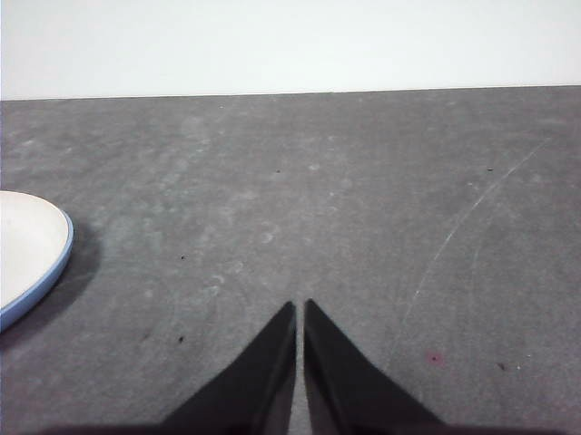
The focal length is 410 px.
<question>The spot at pixel <494, 74> closer than 400mm to the lens? Reply YES or NO.</question>
<answer>NO</answer>
<question>Give the depth of the spot at pixel <214, 357> relative to the camera. Answer in millimeters.</question>
<answer>around 252mm</answer>
<question>How far is the spot at pixel <496, 20> from where the picture was taken, in millimeters?</question>
<answer>around 609mm</answer>
<question>Depth reading at the spot at pixel <481, 245>, in millimeters?</question>
<answer>around 331mm</answer>
